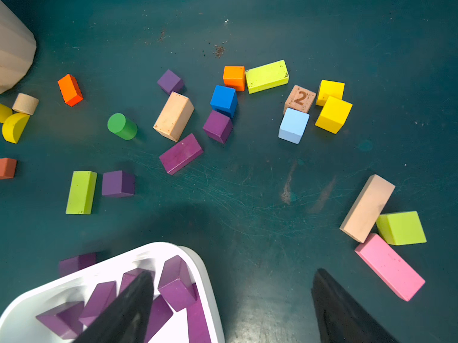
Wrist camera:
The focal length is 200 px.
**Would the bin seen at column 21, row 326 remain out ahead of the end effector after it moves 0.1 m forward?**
no

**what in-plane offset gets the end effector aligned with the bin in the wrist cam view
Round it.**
0.24 m to the left and 0.17 m down

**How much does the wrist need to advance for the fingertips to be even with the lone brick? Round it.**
0.12 m

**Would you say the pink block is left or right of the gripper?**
right

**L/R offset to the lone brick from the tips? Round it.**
0.20 m to the left

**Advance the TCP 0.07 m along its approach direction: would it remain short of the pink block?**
yes

